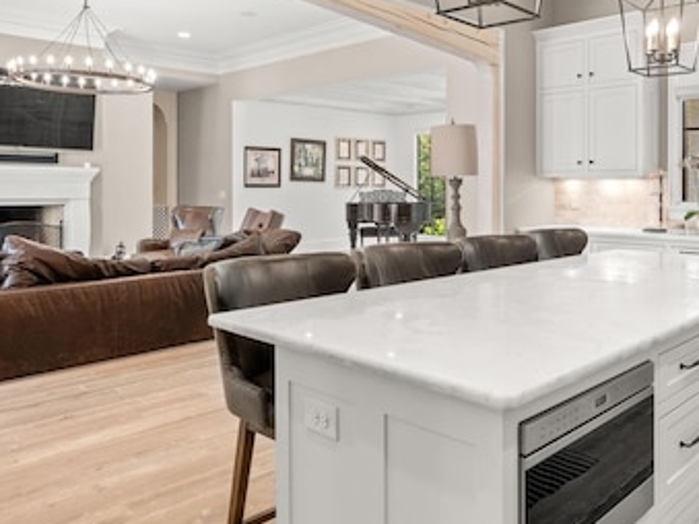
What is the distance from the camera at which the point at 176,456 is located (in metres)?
3.34

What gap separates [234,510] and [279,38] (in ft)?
25.4

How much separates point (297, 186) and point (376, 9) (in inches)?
288

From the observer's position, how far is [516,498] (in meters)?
1.28

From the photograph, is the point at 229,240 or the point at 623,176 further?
the point at 229,240

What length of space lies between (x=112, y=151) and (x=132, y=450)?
258 inches

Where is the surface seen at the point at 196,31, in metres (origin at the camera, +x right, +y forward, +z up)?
(-1.96, 8.77, 3.04)

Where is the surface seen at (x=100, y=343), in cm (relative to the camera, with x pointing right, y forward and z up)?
(-170, 501, -54)

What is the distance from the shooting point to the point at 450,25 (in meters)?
4.94

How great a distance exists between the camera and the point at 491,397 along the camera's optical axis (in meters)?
1.16

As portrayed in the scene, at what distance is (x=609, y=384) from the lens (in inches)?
57.8

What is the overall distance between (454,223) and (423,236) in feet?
26.5

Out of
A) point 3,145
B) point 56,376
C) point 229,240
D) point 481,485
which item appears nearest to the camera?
point 481,485

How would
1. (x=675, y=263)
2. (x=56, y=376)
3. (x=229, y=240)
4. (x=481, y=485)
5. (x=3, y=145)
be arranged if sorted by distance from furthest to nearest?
(x=3, y=145) > (x=229, y=240) > (x=56, y=376) > (x=675, y=263) > (x=481, y=485)

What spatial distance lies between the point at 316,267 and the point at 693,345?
1272 millimetres

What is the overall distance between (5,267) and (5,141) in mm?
4119

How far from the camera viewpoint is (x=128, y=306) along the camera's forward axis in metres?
5.11

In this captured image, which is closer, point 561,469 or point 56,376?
point 561,469

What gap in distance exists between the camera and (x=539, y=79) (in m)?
5.60

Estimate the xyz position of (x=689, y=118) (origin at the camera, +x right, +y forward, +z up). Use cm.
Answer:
(277, 490, 116)

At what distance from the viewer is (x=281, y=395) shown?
5.83 feet

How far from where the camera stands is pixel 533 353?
1.42 meters

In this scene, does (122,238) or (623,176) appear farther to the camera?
(122,238)
